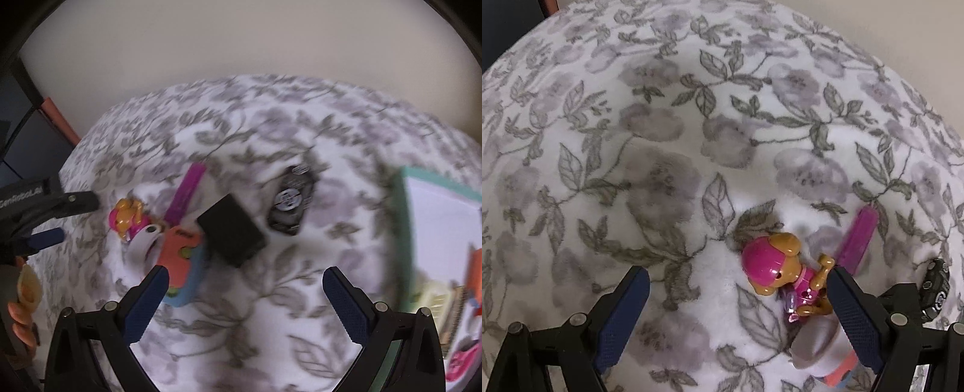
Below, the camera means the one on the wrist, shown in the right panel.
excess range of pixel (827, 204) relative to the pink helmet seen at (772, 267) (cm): 5.3
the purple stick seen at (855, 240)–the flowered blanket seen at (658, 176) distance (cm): 17.4
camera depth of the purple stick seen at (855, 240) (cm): 18.3
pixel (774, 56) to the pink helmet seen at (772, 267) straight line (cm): 25.1
